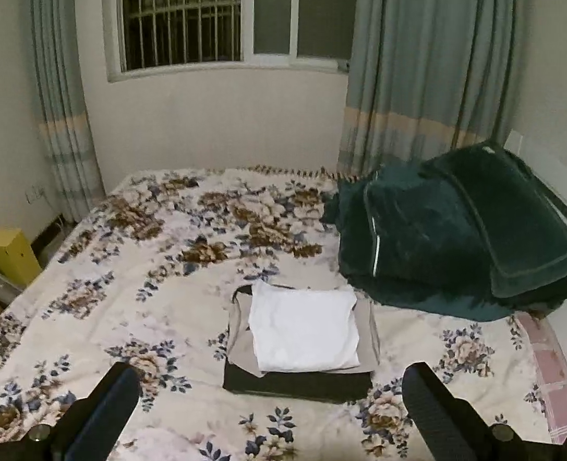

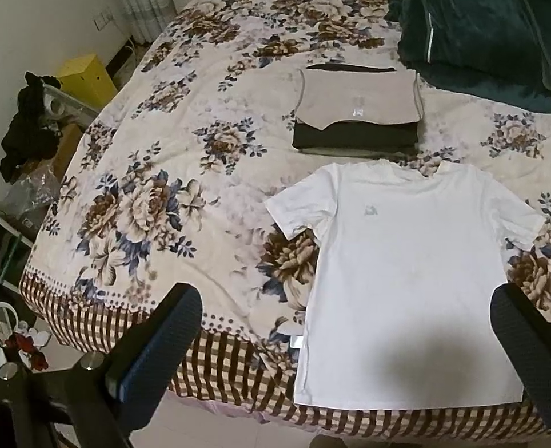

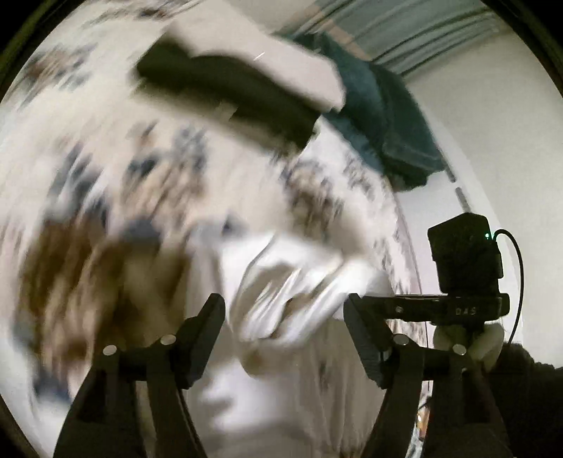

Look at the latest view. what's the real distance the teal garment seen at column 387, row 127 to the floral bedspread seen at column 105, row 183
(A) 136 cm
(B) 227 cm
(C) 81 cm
(C) 81 cm
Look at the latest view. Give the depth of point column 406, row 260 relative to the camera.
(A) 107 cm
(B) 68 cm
(B) 68 cm
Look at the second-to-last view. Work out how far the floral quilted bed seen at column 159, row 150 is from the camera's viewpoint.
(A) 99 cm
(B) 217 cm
(A) 99 cm
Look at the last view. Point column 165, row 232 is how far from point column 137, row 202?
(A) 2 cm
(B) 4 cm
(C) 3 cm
(B) 4 cm
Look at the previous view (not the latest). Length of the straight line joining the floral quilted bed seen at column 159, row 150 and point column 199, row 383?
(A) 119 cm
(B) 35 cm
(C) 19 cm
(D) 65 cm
(D) 65 cm
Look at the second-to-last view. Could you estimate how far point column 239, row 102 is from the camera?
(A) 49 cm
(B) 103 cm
(B) 103 cm
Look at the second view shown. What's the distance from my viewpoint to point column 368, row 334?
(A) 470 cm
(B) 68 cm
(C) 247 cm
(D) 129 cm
(B) 68 cm
